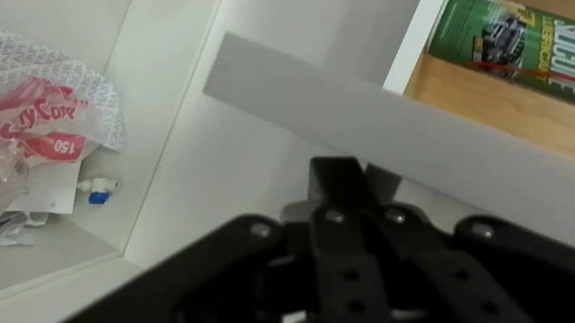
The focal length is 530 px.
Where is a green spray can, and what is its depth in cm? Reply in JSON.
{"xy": [550, 50], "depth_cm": 42.2}
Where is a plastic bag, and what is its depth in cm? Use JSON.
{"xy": [37, 120], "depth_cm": 65.6}
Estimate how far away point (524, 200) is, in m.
0.12
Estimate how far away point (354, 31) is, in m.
0.79
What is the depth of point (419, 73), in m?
0.51
